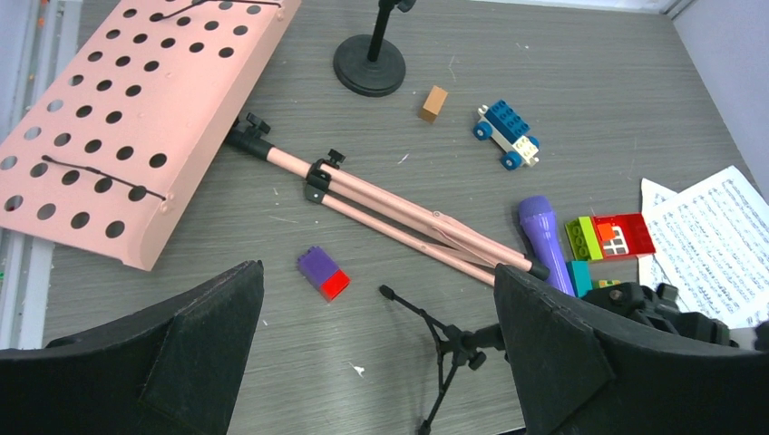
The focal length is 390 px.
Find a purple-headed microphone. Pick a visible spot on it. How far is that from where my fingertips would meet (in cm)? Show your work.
Where the fingertips would meet: at (377, 266), depth ≈ 14.9 cm
Purple-headed microphone: at (542, 231), depth ≈ 53.2 cm
Ahead = object depth − fingertip depth = 53.2 − 14.9 = 38.3 cm
Right of the fingertips ≈ 21.8 cm
Down from the fingertips ≈ -0.2 cm
Total distance = √(ahead² + right² + down²) = √(38.3² + 21.8² + (-0.2)²) = 44.1 cm
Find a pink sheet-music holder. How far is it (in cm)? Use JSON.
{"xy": [137, 119], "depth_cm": 45.4}
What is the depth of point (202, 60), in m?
0.49
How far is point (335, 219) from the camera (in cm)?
51.5
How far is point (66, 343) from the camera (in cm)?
7.2
